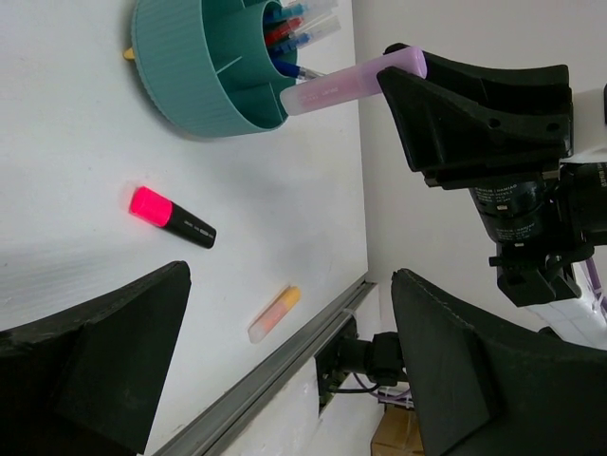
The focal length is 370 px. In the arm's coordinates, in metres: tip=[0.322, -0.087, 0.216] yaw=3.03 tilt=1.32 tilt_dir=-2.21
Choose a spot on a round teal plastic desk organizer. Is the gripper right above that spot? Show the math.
Round teal plastic desk organizer: pixel (210, 75)
Spot straight below the gripper: (16, 270)
Offset right in the image ≈ 0.075 m
Offset up in the image ≈ 0.149 m
Image right, in the arm's axes = (cos(yaw), sin(yaw)) = (cos(3.03), sin(3.03)) = (-0.994, 0.111)
Image up, in the arm's axes = (-sin(yaw), cos(yaw)) = (-0.111, -0.994)
Move = offset right × image right + offset up × image up = 0.075 × (-0.994, 0.111) + 0.149 × (-0.111, -0.994) = (-0.091, -0.140) m
Target = tip + move = (0.322, -0.087) + (-0.091, -0.140) = (0.231, -0.227) m
Distance to move = √((-0.091)² + (-0.140)²) = 0.167 m
Lined up (within 0.02 m)? 0.167 ≥ 0.02, so no
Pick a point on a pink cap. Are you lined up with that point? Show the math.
Pink cap: pixel (150, 206)
Spot straight below the gripper: (16, 270)
Offset right in the image ≈ 0.092 m
Offset up in the image ≈ 0.057 m
Image right, in the arm's axes = (cos(yaw), sin(yaw)) = (cos(3.03), sin(3.03)) = (-0.994, 0.111)
Image up, in the arm's axes = (-sin(yaw), cos(yaw)) = (-0.111, -0.994)
Move = offset right × image right + offset up × image up = 0.092 × (-0.994, 0.111) + 0.057 × (-0.111, -0.994) = (-0.098, -0.046) m
Target = tip + move = (0.322, -0.087) + (-0.098, -0.046) = (0.224, -0.133) m
Distance to move = √((-0.098)² + (-0.046)²) = 0.108 m
Lined up (within 0.02 m)? 0.108 ≥ 0.02, so no
